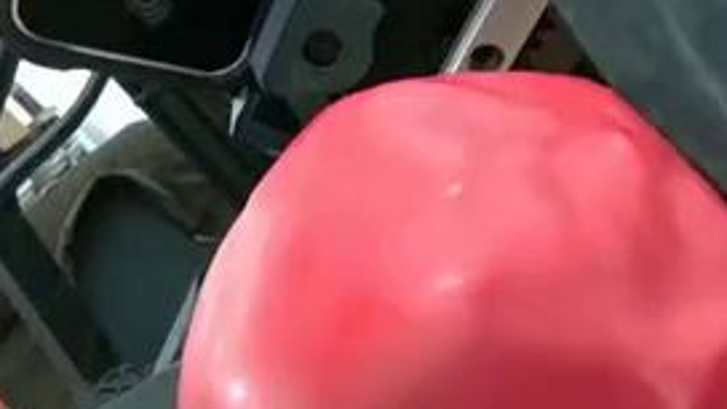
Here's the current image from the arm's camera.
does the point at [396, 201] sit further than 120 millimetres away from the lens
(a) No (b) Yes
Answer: (a)
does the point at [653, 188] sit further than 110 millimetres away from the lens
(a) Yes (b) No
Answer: (b)
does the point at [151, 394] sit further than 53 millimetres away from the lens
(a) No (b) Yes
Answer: (b)
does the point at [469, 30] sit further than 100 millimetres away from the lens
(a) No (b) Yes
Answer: (b)
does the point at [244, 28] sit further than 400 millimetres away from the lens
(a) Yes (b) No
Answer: (b)
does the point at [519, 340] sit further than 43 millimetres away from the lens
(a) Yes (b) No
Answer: (a)
